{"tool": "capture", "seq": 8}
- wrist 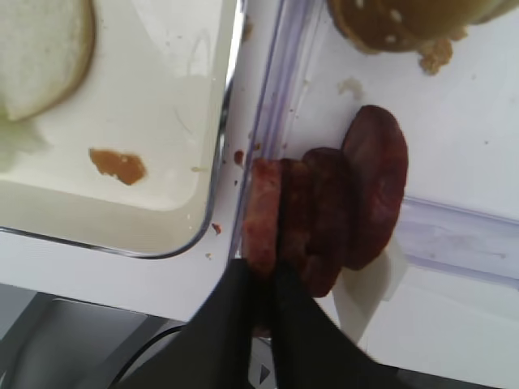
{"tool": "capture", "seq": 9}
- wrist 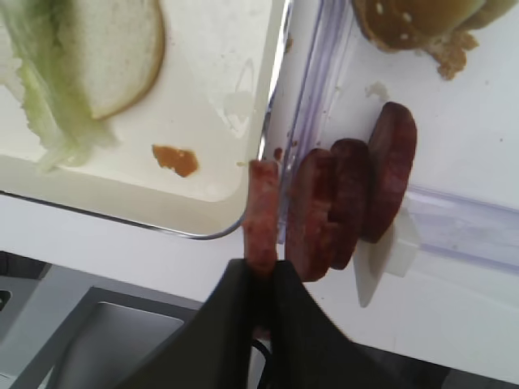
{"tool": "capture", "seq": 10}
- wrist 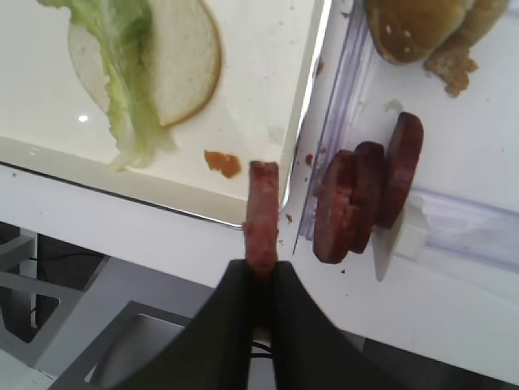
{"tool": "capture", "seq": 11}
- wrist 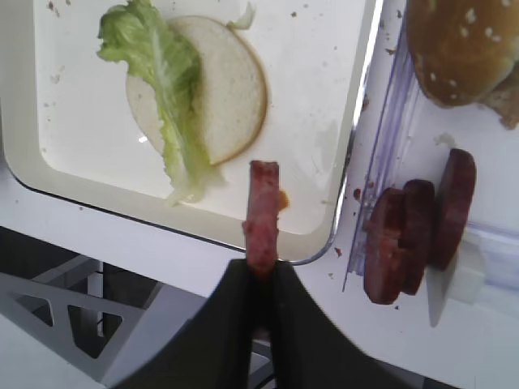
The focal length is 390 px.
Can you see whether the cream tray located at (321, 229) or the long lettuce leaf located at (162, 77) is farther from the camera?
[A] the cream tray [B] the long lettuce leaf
[A]
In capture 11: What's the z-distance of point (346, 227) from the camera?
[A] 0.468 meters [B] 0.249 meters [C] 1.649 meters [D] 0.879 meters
[B]
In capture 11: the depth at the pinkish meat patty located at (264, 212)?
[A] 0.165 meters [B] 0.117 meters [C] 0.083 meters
[B]
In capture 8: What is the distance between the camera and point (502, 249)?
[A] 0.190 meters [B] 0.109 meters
[A]
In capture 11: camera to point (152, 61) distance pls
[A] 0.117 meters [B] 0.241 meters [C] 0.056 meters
[B]
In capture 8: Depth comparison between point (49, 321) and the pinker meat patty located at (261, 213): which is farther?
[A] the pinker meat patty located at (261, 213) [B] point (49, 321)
[B]
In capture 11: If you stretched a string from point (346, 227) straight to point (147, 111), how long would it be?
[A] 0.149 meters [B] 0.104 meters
[A]
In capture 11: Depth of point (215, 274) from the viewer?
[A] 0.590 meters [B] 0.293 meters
[B]
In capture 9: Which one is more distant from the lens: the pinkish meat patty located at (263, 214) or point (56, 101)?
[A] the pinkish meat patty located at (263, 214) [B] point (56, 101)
[B]
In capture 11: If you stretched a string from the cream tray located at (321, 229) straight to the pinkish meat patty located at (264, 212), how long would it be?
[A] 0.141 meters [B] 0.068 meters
[A]
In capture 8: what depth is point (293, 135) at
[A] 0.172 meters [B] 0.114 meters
[A]
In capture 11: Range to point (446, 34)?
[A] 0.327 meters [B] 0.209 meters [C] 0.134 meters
[C]
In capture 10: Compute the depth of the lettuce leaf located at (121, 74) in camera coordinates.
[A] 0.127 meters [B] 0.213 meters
[B]
